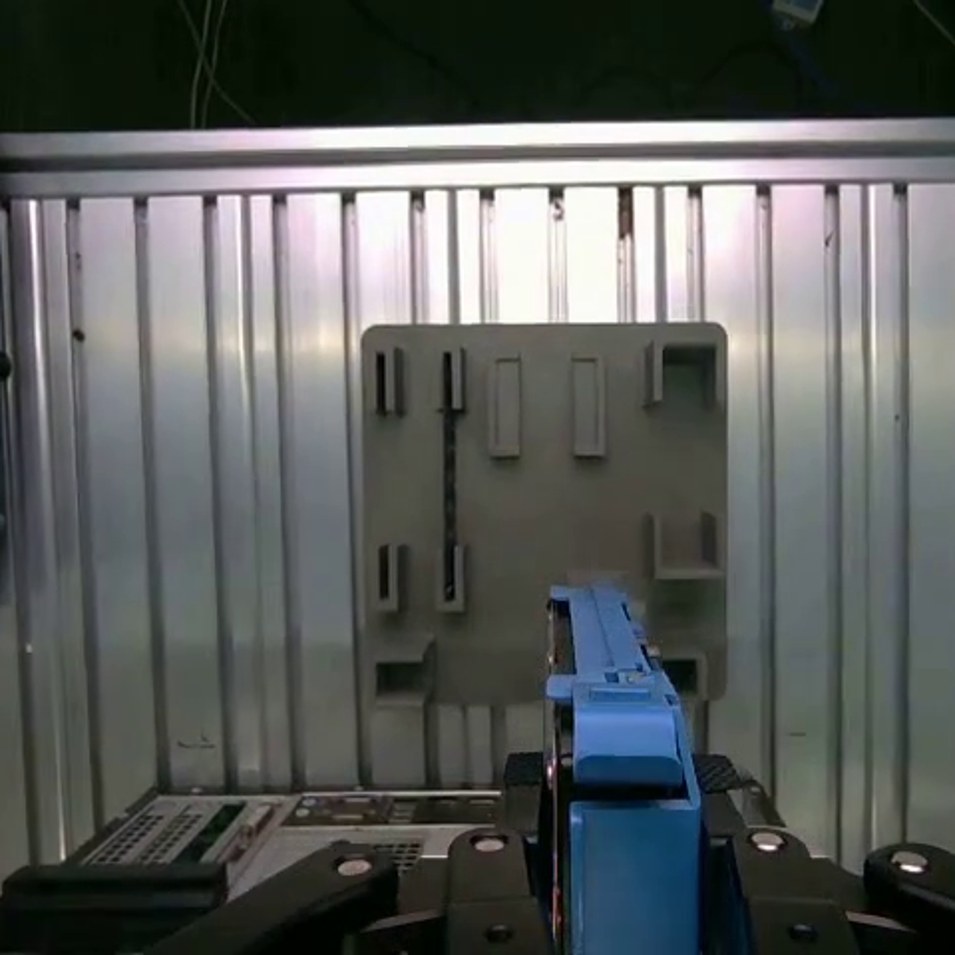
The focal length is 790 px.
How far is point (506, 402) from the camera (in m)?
0.441
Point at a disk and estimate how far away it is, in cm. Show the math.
Position in the image: (617, 697)
Edge pixels: (546, 774), (693, 767)
Size in the image = √((693 − 546)² + (774 − 767)²) = 147 px
Actual size ≈ 2.6 cm
Distance = focal length × actual size / size in the image = 790 × 2.6 / 147 = 14.0 cm
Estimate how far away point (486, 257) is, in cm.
45.9
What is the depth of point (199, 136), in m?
0.449
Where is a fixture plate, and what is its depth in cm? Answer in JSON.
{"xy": [550, 500], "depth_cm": 45.0}
